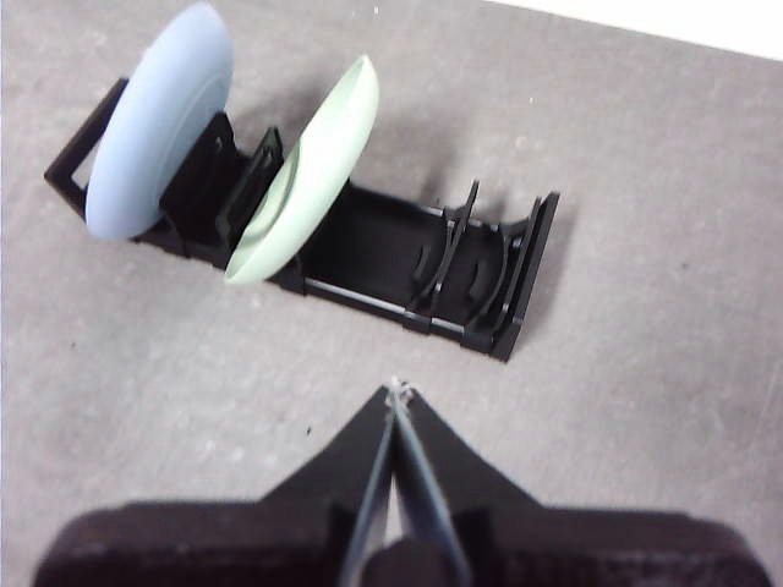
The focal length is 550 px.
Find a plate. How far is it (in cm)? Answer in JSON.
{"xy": [311, 177], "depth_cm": 34.1}
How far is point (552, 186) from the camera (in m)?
0.526
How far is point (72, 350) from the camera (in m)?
0.464
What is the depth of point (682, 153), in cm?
53.7
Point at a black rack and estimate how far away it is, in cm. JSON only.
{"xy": [420, 268], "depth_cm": 47.5}
